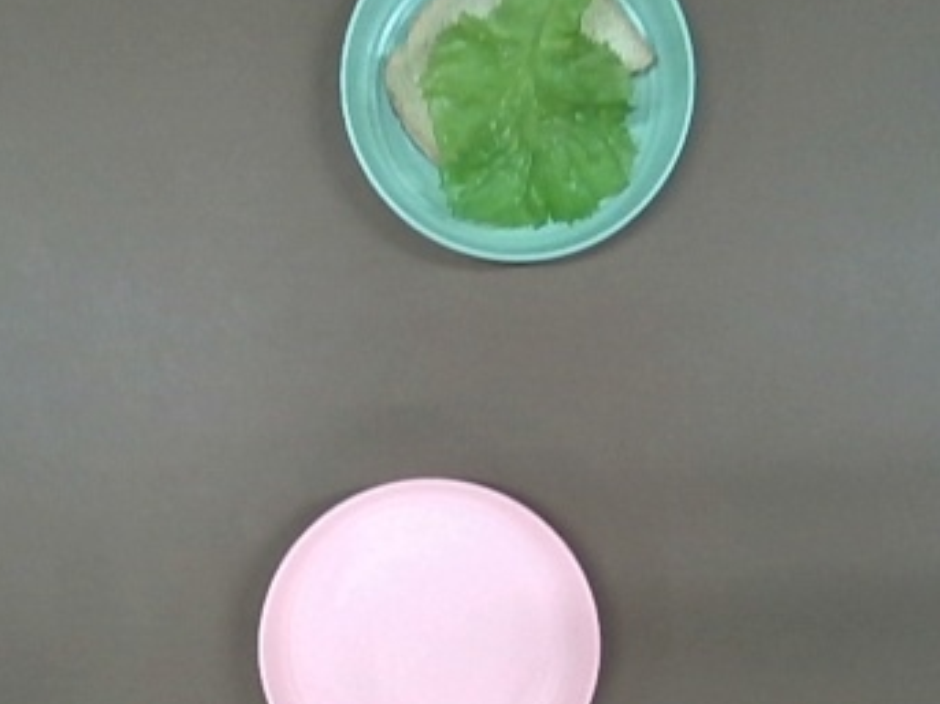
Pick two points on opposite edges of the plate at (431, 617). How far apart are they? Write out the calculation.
Real size: about 20.2 cm
Edge pixels: (258, 647), (598, 647)
Size in the image = 598 - 258 = 340 px
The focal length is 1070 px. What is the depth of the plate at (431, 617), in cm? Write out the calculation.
Distance = focal length * real size / size in the image = 1070 * 20.2 / 340 = 63.6 cm
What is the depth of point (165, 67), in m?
0.618
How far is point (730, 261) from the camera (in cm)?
63.1
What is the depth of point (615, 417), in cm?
63.9
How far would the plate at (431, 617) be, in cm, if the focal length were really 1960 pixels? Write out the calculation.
Distance = focal length * real size / size in the image = 1960 * 20.2 / 340 = 116.4 cm
